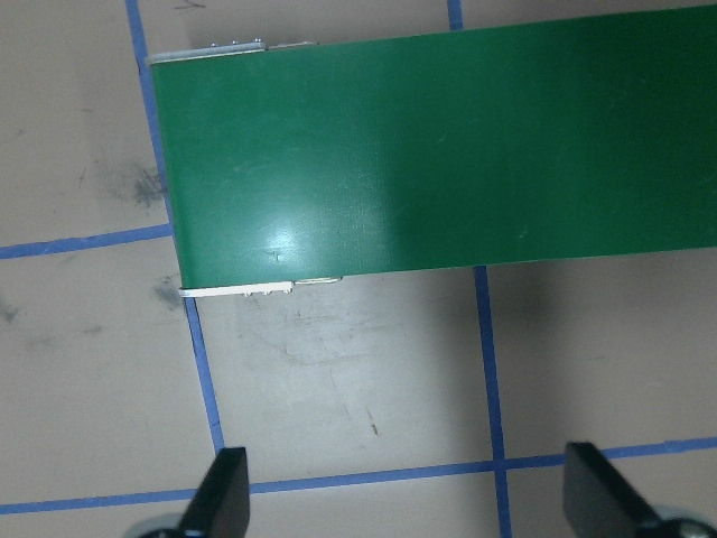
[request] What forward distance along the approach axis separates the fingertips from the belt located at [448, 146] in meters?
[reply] 0.192
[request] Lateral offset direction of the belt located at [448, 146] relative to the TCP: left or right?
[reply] right
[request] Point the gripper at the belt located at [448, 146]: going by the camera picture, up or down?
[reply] up
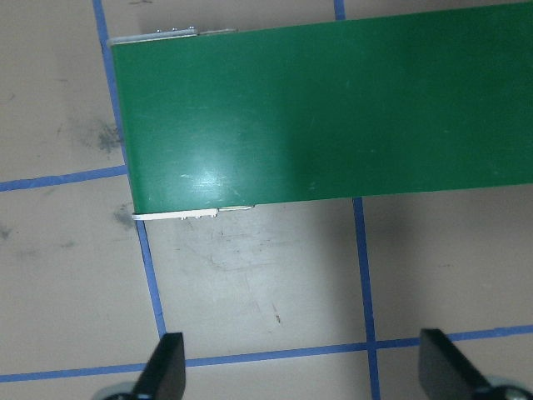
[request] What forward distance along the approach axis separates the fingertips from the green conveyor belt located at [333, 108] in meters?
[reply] 0.190
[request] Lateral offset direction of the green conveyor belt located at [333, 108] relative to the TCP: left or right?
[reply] right
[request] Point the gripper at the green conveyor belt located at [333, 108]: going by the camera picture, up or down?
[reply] up
